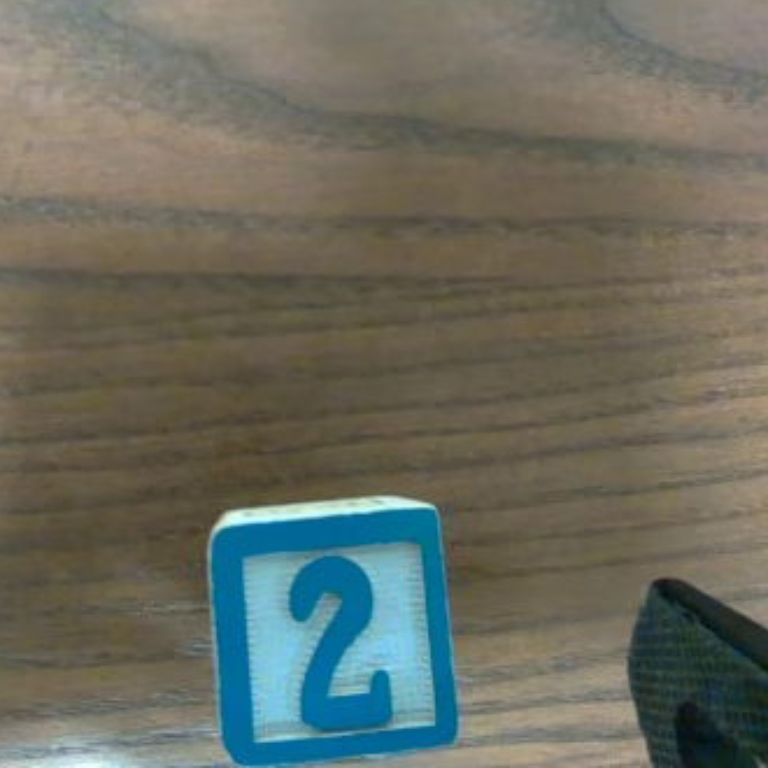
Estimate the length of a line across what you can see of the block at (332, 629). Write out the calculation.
True span ≈ 2.9 cm
Endpoints: (215, 639), (449, 620)
Apparent span = √((449 − 215)² + (639 − 620)²) = 235 px
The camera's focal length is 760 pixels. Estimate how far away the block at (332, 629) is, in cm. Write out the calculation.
Depth = focal length × true span ÷ apparent span = 760 × 2.9 ÷ 235 = 9.4 cm
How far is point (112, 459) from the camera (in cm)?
12.6
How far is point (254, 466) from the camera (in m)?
0.127
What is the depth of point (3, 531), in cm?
12.3
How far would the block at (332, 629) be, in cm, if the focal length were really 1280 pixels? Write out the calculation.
Depth = focal length × true span ÷ apparent span = 1280 × 2.9 ÷ 235 = 15.8 cm
